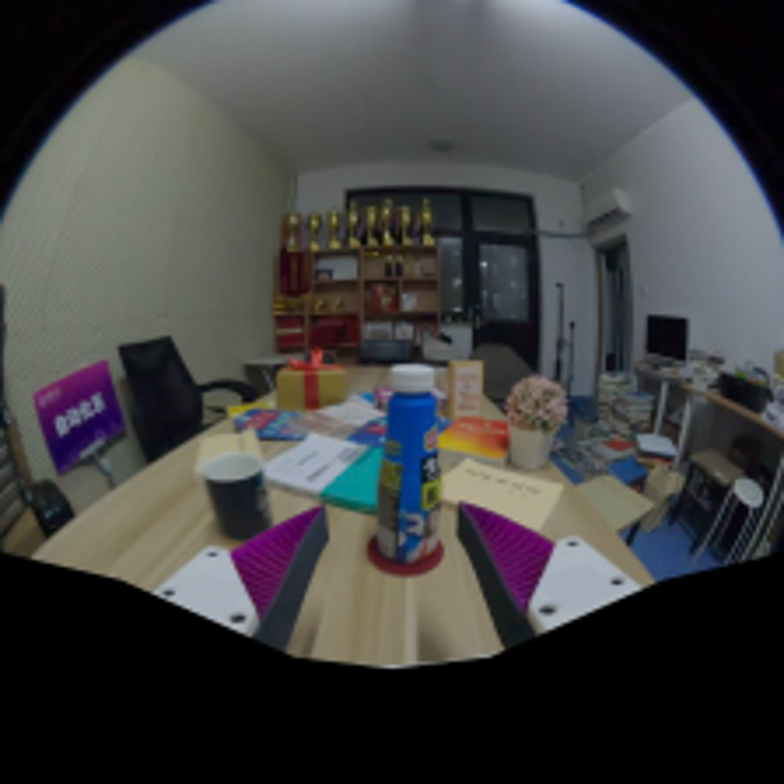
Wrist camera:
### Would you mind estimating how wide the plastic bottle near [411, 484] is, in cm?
About 4.9 cm.

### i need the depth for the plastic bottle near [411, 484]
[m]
About 0.276 m.

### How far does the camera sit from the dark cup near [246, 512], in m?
About 0.295 m.

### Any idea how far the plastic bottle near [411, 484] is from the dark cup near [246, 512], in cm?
About 18.9 cm.

